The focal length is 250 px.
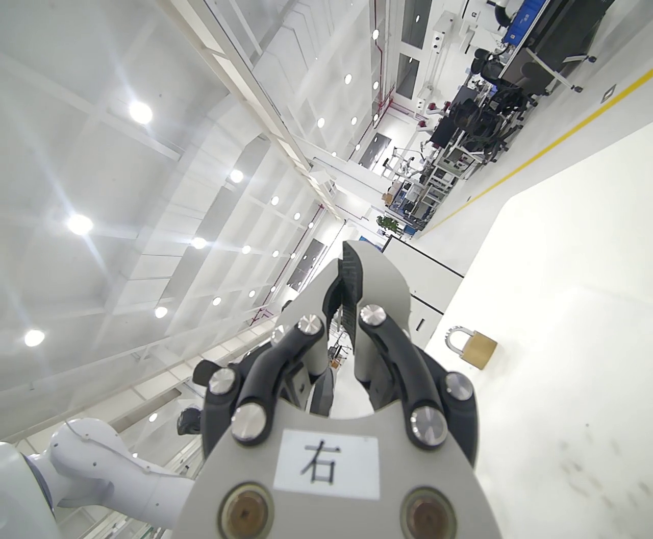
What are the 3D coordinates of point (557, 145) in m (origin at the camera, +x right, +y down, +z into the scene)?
(2.040, -0.975, 2.062)

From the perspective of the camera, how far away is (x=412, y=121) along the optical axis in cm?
642.3

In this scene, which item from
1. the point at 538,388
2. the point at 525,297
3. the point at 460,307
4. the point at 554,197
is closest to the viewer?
the point at 538,388

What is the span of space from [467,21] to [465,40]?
307mm

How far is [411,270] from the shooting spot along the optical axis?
2.017m

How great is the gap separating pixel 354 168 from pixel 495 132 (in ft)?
9.389

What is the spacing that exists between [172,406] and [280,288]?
3.634 m

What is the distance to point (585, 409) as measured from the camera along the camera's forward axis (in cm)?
16.5

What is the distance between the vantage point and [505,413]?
24.0 cm

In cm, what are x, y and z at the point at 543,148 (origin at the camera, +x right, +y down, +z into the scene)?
(214.7, -106.4, 233.8)

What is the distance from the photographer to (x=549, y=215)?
351 mm

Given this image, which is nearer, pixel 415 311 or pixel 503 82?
pixel 415 311

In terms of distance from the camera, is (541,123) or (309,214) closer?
(541,123)

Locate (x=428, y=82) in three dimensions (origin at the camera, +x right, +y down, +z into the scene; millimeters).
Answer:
(2554, -4405, 6082)

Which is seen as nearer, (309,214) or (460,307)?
(460,307)

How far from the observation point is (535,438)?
19.1 centimetres

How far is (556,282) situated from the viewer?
10.64 inches

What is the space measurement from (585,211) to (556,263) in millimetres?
73

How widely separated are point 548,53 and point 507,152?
1585mm

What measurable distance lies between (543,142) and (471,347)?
3.171m

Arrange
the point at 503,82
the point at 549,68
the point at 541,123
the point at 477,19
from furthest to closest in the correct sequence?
1. the point at 503,82
2. the point at 477,19
3. the point at 541,123
4. the point at 549,68

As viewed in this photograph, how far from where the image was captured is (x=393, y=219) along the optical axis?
6604 millimetres

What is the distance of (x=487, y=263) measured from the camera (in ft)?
1.532
